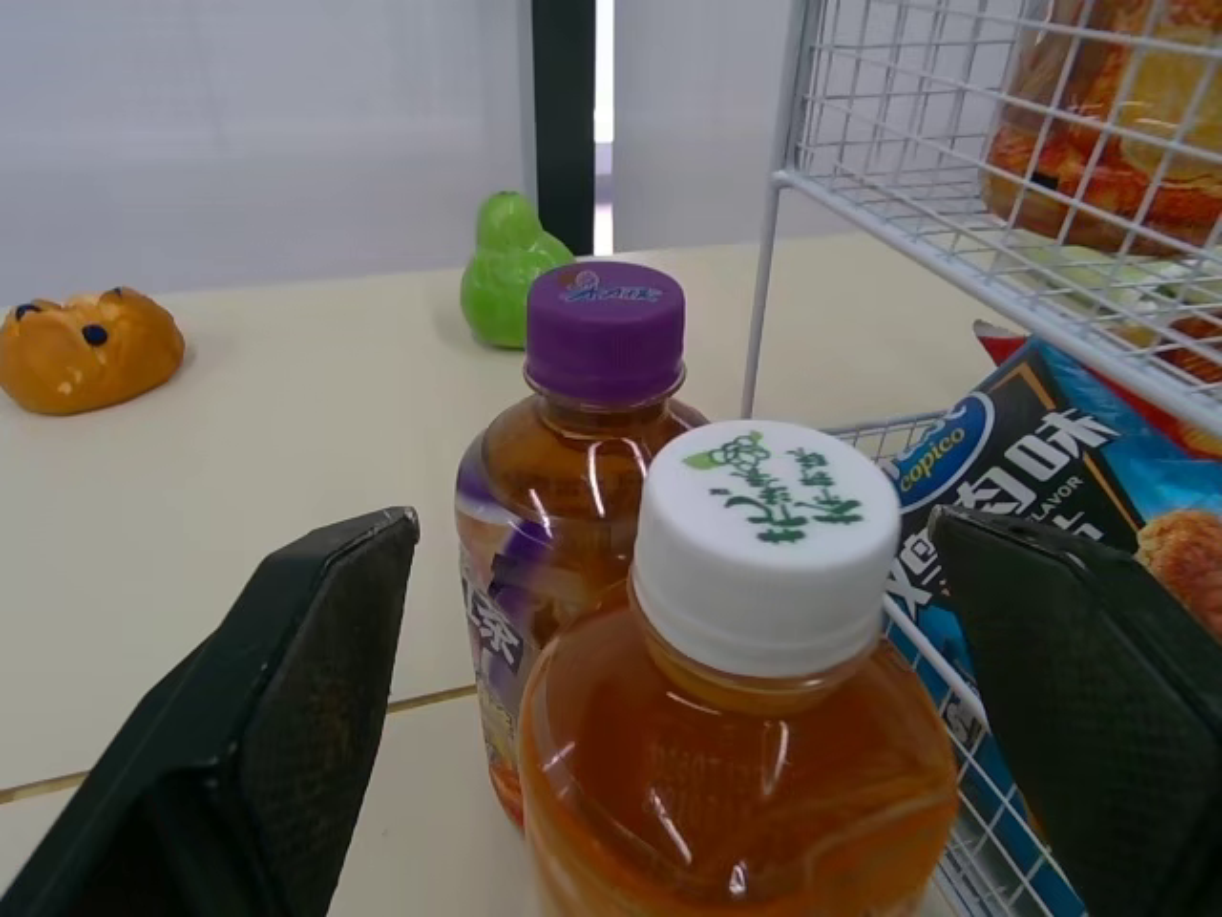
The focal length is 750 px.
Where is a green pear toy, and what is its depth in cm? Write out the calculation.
Position in the image: (510, 264)
Opposite edges: (472, 329), (538, 213)
Size in the image = √((538 − 472)² + (329 − 213)²) = 133 px
Real size ≈ 7.8 cm
Distance from the camera = focal length × real size / size in the image = 750 × 7.8 / 133 = 44.0 cm
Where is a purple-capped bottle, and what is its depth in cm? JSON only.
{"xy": [583, 409], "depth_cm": 13.5}
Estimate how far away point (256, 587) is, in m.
0.073
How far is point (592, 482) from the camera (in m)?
0.139
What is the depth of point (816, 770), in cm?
8.2
